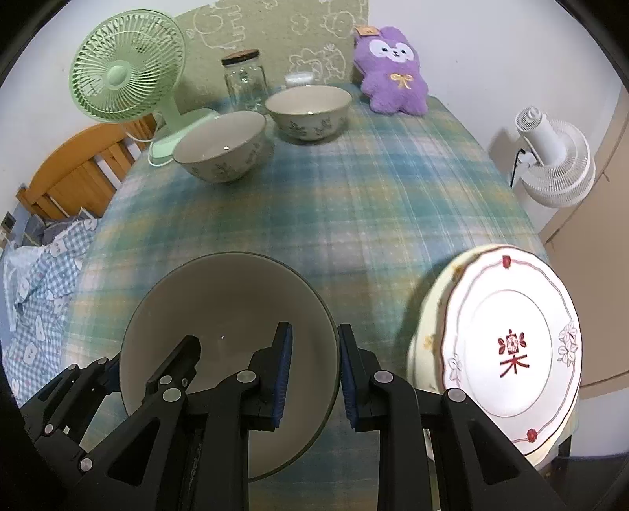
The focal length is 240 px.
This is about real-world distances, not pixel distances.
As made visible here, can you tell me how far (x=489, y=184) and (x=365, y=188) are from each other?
201 mm

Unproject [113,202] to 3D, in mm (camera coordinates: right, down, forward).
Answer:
(-375, -125, 328)

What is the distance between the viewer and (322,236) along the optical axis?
246 millimetres

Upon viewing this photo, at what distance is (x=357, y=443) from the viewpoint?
0.153 meters

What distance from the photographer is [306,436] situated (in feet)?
0.289

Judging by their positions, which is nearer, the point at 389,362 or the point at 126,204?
the point at 389,362

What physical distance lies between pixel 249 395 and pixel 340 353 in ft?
0.146

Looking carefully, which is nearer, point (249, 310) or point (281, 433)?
point (281, 433)

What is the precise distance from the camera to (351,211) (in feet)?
0.849

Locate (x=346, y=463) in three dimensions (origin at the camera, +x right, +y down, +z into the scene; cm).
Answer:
(2.7, 15.3, 14.5)

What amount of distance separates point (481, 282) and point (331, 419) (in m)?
0.161

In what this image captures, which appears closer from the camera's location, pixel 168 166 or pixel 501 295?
pixel 501 295

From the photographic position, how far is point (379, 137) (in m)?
0.329

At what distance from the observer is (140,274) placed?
24.5cm

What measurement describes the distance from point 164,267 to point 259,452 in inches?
9.05

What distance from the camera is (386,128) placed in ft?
1.129

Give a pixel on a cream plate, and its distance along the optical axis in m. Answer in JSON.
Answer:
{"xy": [426, 337], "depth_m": 0.149}

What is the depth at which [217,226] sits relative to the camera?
266mm
